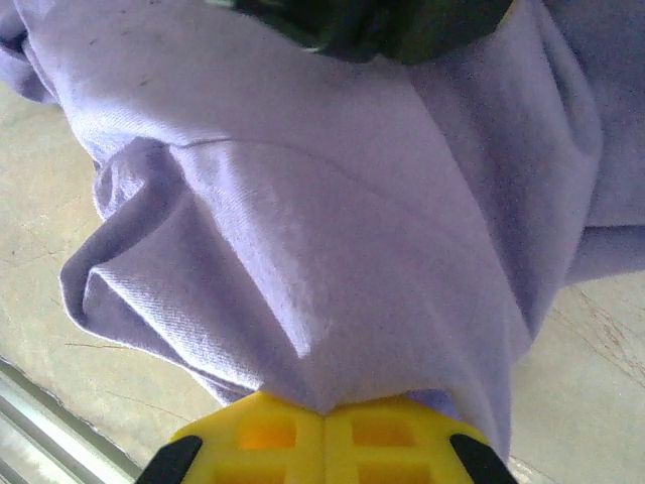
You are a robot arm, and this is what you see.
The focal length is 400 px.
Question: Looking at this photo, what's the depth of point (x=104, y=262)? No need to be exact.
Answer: The camera is 10 cm from point (x=104, y=262).

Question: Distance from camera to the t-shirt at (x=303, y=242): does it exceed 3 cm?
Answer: Yes.

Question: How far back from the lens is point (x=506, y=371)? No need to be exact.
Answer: About 9 cm.

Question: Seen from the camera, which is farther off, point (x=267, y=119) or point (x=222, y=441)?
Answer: Point (x=267, y=119) is more distant.

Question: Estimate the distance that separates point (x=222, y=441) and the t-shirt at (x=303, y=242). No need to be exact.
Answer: About 4 cm, straight-line.

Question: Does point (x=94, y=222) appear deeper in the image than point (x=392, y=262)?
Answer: Yes.

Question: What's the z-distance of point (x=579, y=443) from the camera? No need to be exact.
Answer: About 12 cm.

